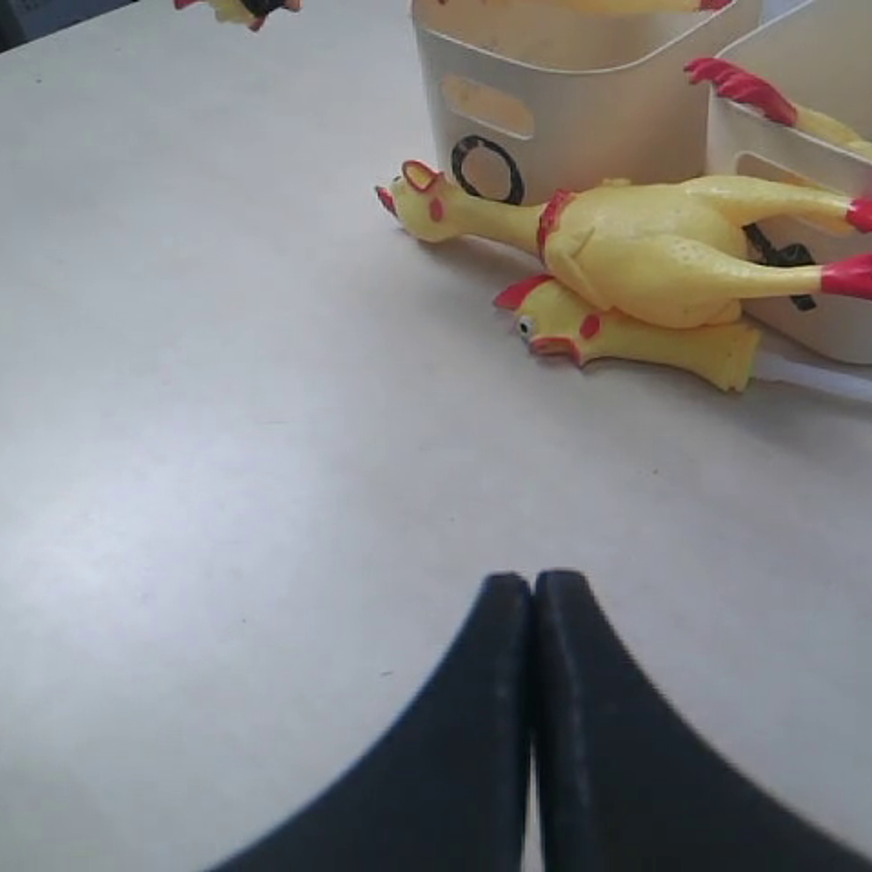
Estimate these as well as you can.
> What's the z-distance of the chickens at (682, 244) from the camera?
481 mm or so.
> The chickens at (682, 244), relative to the gripper: left side or right side?
Looks like right.
